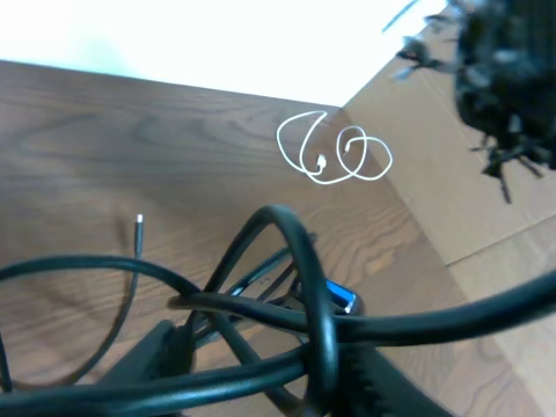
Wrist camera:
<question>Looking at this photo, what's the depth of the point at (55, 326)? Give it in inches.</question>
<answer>10.5 in</answer>
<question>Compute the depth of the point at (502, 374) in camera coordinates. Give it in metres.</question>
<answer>0.680 m</answer>
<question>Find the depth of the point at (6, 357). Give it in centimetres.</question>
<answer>23.9 cm</answer>
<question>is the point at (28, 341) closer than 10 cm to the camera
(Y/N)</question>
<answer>N</answer>
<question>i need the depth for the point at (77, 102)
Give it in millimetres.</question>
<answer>390 mm</answer>
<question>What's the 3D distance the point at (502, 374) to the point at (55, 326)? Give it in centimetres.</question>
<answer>72.4 cm</answer>
